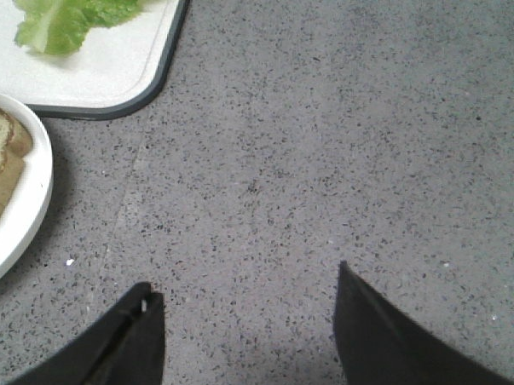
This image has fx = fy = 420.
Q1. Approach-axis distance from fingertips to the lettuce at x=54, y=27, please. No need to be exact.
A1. 26 cm.

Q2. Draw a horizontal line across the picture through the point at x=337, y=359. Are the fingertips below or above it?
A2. Above.

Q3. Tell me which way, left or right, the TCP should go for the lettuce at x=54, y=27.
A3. Left.

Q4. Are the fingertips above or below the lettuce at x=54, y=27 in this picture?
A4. Below.

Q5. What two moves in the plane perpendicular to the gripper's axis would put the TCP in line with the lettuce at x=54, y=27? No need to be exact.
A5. Left 15 cm and up 8 cm.

